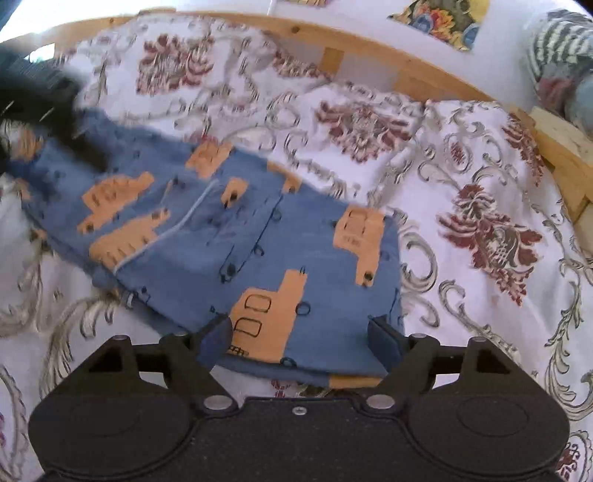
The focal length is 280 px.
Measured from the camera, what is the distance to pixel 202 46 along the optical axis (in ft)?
1.305

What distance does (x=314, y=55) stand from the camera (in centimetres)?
55.7

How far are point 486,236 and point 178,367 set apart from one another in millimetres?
355

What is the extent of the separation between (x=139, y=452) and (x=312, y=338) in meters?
0.126

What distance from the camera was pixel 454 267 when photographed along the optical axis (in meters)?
0.244

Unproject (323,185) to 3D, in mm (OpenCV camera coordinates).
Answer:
(26, -76, 295)

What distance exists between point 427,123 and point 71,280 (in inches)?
20.01

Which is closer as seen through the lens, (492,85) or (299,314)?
(299,314)

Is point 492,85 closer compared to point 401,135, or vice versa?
point 401,135

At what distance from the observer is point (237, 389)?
13.5 cm

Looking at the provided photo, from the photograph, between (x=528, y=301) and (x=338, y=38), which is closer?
(x=528, y=301)

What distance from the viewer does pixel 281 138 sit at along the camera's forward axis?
0.359m

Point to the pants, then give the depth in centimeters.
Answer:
(237, 237), 20.2 centimeters

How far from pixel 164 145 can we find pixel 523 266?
44.0 cm

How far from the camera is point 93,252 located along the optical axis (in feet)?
0.485

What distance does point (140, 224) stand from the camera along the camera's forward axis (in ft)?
0.605

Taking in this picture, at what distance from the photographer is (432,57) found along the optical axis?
0.534 meters

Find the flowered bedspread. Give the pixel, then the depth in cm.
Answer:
[481,178], 34.7 cm

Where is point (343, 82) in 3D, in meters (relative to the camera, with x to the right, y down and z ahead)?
(0.099, -0.399, 0.545)
